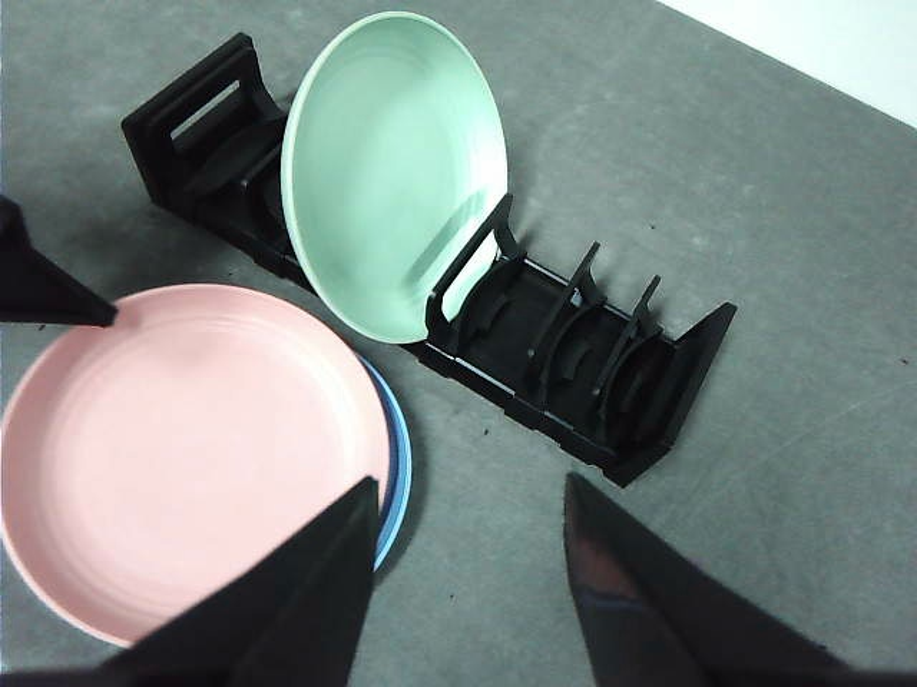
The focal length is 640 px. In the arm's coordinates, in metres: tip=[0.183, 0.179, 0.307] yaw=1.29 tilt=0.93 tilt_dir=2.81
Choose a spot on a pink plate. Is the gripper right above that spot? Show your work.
Pink plate: pixel (176, 437)
Where the gripper would land: (430, 661)
Offset right in the image ≈ -0.156 m
Offset up in the image ≈ 0.114 m
Image right, in the arm's axes = (cos(yaw), sin(yaw)) = (cos(1.29), sin(1.29)) = (0.277, 0.961)
Image up, in the arm's axes = (-sin(yaw), cos(yaw)) = (-0.961, 0.277)
Move = offset right × image right + offset up × image up = -0.156 × (0.277, 0.961) + 0.114 × (-0.961, 0.277) = (-0.153, -0.118) m
Target = tip + move = (0.183, 0.179) + (-0.153, -0.118) = (0.030, 0.061) m
Length of the move = √((-0.153)² + (-0.118)²) = 0.193 m
Lined up (within 0.02 m)? 0.193 ≥ 0.02, so no
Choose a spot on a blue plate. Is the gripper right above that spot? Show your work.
Blue plate: pixel (399, 468)
Where the gripper would land: (430, 661)
Offset right in the image ≈ -0.025 m
Offset up in the image ≈ 0.104 m
Image right, in the arm's axes = (cos(yaw), sin(yaw)) = (cos(1.29), sin(1.29)) = (0.277, 0.961)
Image up, in the arm's axes = (-sin(yaw), cos(yaw)) = (-0.961, 0.277)
Move = offset right × image right + offset up × image up = -0.025 × (0.277, 0.961) + 0.104 × (-0.961, 0.277) = (-0.107, 0.005) m
Target = tip + move = (0.183, 0.179) + (-0.107, 0.005) = (0.076, 0.184) m
Length of the move = √((-0.107)² + 0.005²) = 0.107 m
Lined up (within 0.02 m)? 0.107 ≥ 0.02, so no
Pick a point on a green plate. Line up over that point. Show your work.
Green plate: pixel (393, 161)
Where the gripper would land: (430, 661)
Offset right in the image ≈ -0.038 m
Offset up in the image ≈ 0.284 m
Image right, in the arm's axes = (cos(yaw), sin(yaw)) = (cos(1.29), sin(1.29)) = (0.277, 0.961)
Image up, in the arm's axes = (-sin(yaw), cos(yaw)) = (-0.961, 0.277)
Move = offset right × image right + offset up × image up = -0.038 × (0.277, 0.961) + 0.284 × (-0.961, 0.277) = (-0.283, 0.042) m
Target = tip + move = (0.183, 0.179) + (-0.283, 0.042) = (-0.100, 0.221) m
Length of the move = √((-0.283)² + 0.042²) = 0.286 m
Lined up before moving (within 0.02 m)? 0.286 ≥ 0.02, so no
